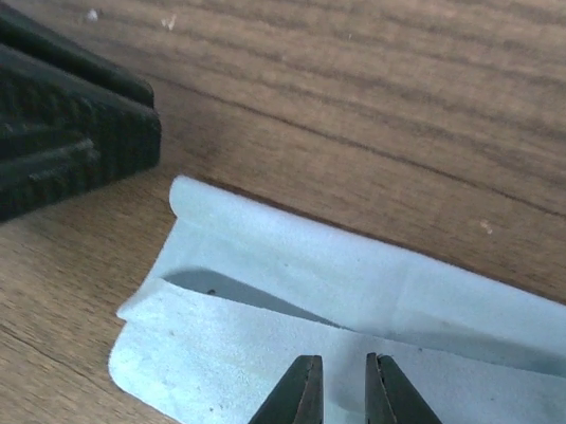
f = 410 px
Give a pixel on a folded cloth, and its distance along the optical axis in cm.
(423, 296), 11 cm

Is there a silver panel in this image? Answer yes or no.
no

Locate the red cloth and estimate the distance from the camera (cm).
This image doesn't seem to have a red cloth in it.

